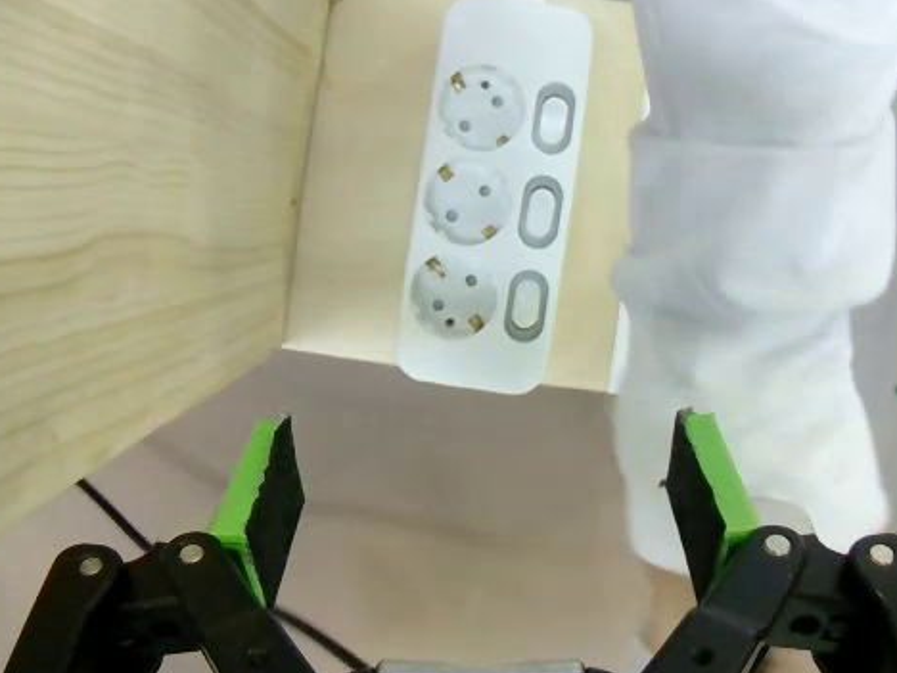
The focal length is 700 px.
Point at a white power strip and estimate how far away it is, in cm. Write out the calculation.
Location: (506, 117)
Edge pixels: (420, 179), (572, 200)
Apparent size = sqrt((572 - 420)^2 + (200 - 179)^2) = 153 px
Real size: about 6.8 cm
Depth = focal length * real size / apparent size = 700 * 6.8 / 153 = 31.1 cm
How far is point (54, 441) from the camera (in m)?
0.15
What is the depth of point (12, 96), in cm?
11.8
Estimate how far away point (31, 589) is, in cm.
41.5
